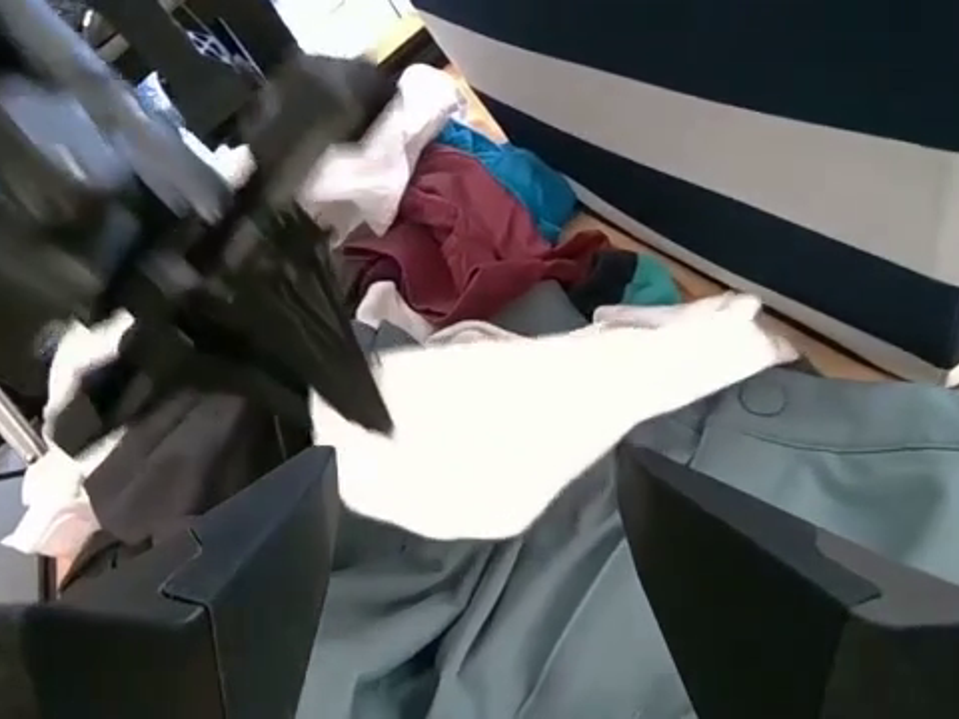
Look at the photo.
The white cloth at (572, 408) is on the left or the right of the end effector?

right

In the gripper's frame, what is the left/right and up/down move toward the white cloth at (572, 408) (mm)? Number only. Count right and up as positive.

56, -63

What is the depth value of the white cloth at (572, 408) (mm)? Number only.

285

